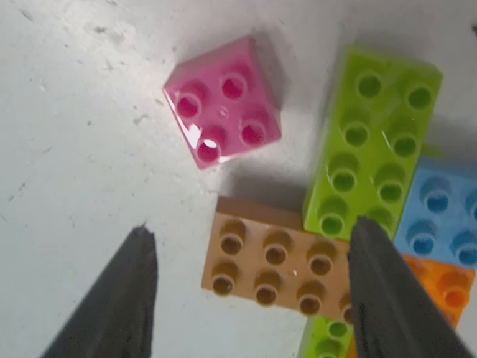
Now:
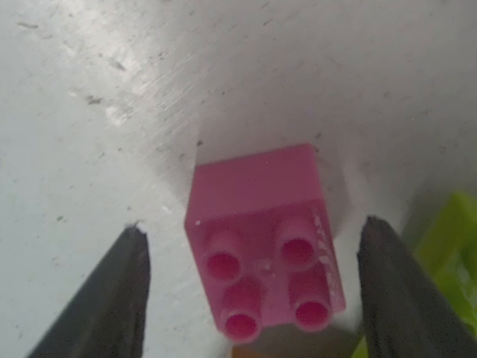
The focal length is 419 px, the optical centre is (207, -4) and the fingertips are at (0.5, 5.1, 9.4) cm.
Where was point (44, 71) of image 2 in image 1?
[66, 15]
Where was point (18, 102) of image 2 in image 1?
[52, 41]
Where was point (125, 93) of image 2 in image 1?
[119, 21]
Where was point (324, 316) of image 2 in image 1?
[266, 140]
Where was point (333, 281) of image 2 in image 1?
[267, 118]
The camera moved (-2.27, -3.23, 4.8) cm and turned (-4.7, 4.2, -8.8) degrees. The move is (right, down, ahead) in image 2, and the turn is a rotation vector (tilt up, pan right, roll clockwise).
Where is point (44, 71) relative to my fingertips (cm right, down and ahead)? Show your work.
Match in image 1: (66, 15)
Lens distortion: small
Without the rotation = (66, 15) rotated by (4.7, -4.2, 8.8) degrees = (32, -44)
Parallax in y = -44 − 71 = -115 px
Pixels from centre = -44 − (-4) = -40 px
Depth = (focal length × move down − pixels from centre × move ahead) / parallax = (419 × (-3.23) − (-40) × 4.8) / (-115) = (-1353.37 − (-192)) / (-115) = -1161.37 / (-115) = 10.1 cm
Right of the camera = (x − centre x) × depth / focal length = (44 − 207) × 10.1 / 419 = -3.9 cm
Down from the camera = (y − centre y) × depth / focal length = (71 − (-4)) × 10.1 / 419 = 1.8 cm
From the fingertips = (right, down, depth) − fingertips = (-3.9, 1.8, 10.1) − (0.5, 5.1, 9.4) = (-4.4, -3.3, 0.7) cm
Would closing now pinch that exact spot? no
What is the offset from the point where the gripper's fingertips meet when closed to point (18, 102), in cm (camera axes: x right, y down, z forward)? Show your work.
Match in image 1: (52, 41)
Lens distortion: small
Without the rotation = (52, 41) rotated by (4.7, -4.2, 8.8) degrees = (14, -20)
Parallax in y = -20 − 102 = -122 px
Pixels from centre = -20 − (-4) = -16 px
Depth = (focal length × move down − pixels from centre × move ahead) / parallax = (419 × (-3.23) − (-16) × 4.8) / (-122) = (-1353.37 − (-76.8)) / (-122) = -1276.57 / (-122) = 10.5 cm
Right of the camera = (x − centre x) × depth / focal length = (18 − 207) × 10.5 / 419 = -4.7 cm
Down from the camera = (y − centre y) × depth / focal length = (102 − (-4)) × 10.5 / 419 = 2.7 cm
From the fingertips = (right, down, depth) − fingertips = (-4.7, 2.7, 10.5) − (0.5, 5.1, 9.4) = (-5.2, -2.4, 1.1) cm
Would closing now pinch that exact spot? no
